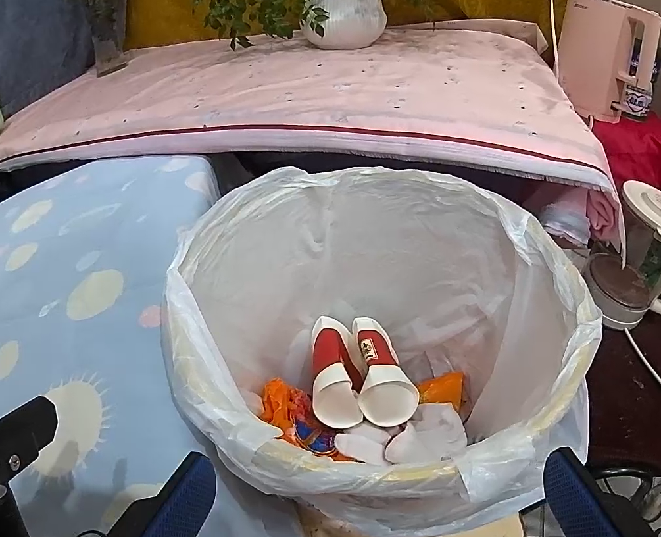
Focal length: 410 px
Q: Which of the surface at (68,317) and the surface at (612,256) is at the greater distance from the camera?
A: The surface at (612,256) is further away.
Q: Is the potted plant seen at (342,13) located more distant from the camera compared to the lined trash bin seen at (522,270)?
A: yes
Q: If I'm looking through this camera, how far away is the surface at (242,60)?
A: The surface at (242,60) sits about 68.7 centimetres away.
